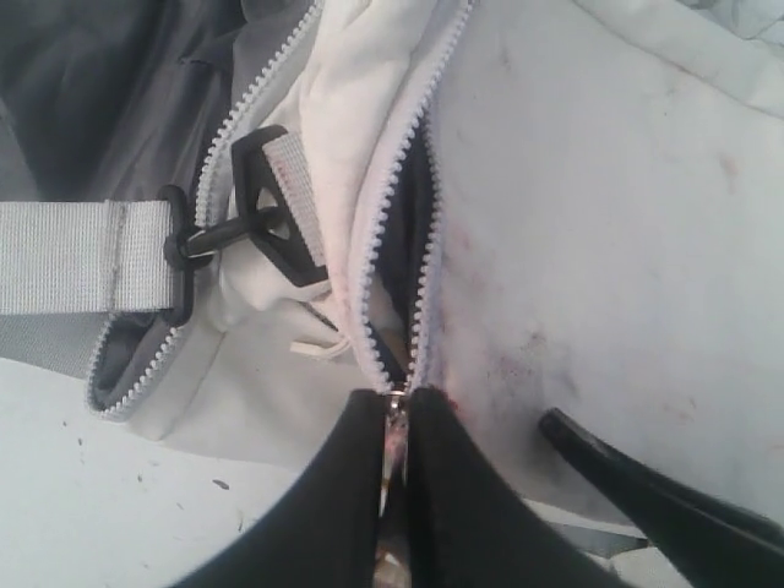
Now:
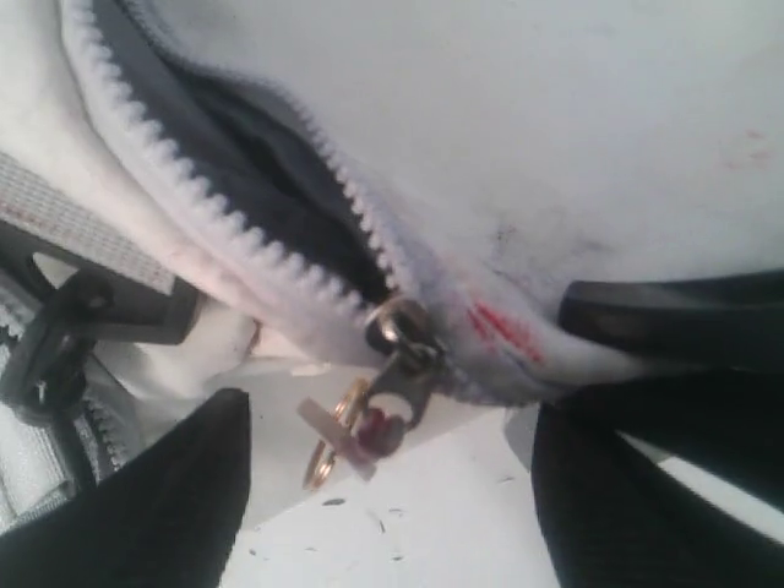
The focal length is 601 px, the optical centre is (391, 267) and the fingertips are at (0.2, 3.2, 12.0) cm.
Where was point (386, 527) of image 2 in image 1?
[242, 529]
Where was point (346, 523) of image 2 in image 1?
[211, 505]
